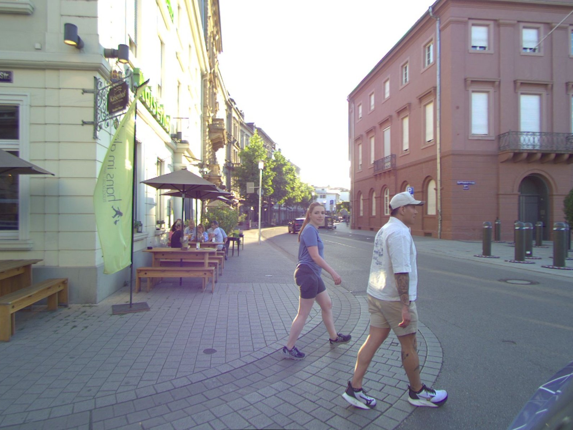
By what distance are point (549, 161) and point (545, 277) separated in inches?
692

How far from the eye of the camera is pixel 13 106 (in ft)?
19.2

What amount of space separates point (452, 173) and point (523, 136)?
4986mm

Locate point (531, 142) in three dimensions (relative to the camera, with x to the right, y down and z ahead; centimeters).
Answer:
(1501, -430, 2274)

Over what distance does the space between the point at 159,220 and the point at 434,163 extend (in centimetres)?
1861

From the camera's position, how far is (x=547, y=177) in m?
22.7

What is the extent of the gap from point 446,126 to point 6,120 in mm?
22070

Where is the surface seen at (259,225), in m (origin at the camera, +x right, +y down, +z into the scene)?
(-4.08, 1.53, 52.32)

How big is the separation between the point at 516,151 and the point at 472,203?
4.00m

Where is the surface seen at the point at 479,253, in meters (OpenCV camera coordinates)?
(7.04, 1.37, 13.51)

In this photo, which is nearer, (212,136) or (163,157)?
(163,157)

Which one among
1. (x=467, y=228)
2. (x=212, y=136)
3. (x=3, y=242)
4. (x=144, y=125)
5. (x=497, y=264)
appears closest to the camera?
(x=3, y=242)

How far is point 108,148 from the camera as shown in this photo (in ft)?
16.1

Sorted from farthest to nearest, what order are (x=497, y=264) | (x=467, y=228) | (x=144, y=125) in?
(x=467, y=228) > (x=497, y=264) > (x=144, y=125)

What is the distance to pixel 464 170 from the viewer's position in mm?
21807

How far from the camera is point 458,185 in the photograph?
21.8 meters

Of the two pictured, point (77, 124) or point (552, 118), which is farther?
point (552, 118)

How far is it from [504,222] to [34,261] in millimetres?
23733

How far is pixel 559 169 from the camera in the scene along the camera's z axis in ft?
73.8

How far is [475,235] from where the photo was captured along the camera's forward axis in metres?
21.8

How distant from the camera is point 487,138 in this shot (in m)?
22.1

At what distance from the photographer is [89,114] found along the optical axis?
593 cm
